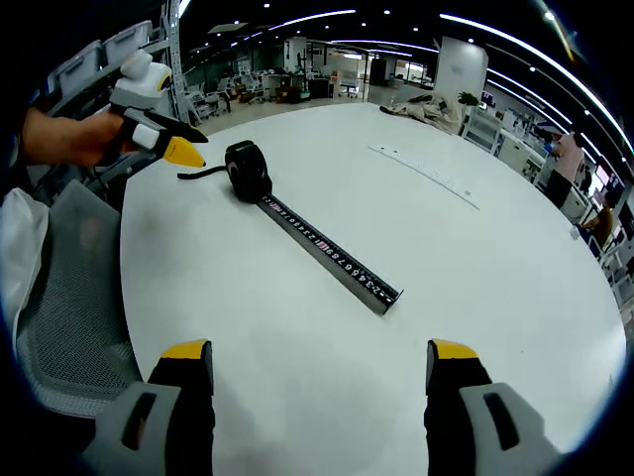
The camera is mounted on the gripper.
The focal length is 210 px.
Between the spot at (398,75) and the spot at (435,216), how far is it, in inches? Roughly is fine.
roughly 259 in

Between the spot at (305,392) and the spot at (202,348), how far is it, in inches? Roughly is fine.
roughly 4 in

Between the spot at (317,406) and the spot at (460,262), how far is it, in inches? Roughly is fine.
roughly 10 in

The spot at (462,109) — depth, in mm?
That's 740 mm.

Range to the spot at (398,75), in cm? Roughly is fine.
Depth: 427 cm.

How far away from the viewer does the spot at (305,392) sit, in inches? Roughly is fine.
It's 6 in away.

